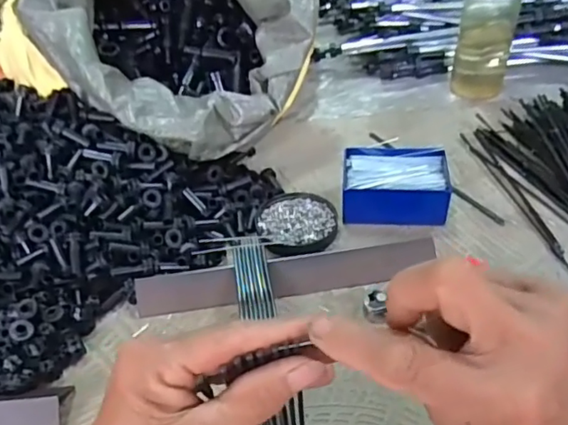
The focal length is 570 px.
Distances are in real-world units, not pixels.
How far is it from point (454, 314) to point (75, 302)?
0.43 m

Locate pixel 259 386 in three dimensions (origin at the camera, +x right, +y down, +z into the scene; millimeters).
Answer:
(-10, 70, 224)

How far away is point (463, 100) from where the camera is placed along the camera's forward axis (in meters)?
0.83

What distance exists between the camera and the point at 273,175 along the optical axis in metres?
0.68

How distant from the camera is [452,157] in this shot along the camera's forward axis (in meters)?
0.70

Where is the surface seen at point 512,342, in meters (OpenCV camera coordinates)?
(0.080, 0.045, 0.194)

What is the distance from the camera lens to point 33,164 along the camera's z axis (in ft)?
1.96

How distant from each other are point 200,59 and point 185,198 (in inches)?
8.26

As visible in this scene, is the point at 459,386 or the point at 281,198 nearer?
the point at 459,386

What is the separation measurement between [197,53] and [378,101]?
0.26 m

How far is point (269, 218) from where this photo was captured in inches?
24.13

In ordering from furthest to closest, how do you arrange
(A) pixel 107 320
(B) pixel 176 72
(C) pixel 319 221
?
1. (B) pixel 176 72
2. (C) pixel 319 221
3. (A) pixel 107 320

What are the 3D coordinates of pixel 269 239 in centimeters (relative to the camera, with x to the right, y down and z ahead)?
(-1.4, 2.8, 58.6)

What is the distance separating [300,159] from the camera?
0.72 m

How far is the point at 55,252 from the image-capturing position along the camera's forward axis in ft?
1.81

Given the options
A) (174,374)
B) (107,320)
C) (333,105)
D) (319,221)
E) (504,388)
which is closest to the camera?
(504,388)

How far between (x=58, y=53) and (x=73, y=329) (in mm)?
297

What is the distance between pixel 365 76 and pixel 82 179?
47.4cm

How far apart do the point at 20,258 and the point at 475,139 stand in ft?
1.77

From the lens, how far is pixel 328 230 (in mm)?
595

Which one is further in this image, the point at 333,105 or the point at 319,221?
the point at 333,105

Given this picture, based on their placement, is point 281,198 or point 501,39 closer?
point 281,198

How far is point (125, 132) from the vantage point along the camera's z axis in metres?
0.63
